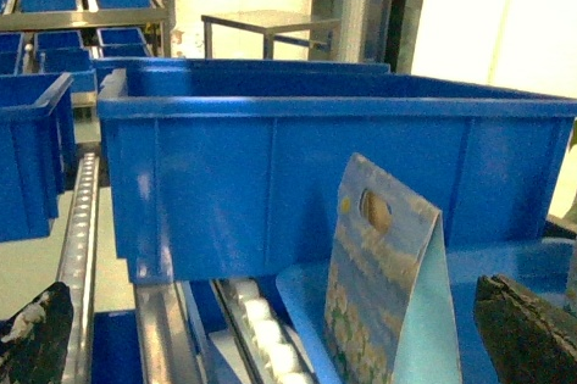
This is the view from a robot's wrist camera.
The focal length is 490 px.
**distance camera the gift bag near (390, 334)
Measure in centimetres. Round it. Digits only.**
28

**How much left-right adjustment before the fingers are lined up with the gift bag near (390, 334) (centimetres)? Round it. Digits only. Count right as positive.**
+8

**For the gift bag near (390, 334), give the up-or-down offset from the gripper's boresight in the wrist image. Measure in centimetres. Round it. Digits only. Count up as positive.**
-15

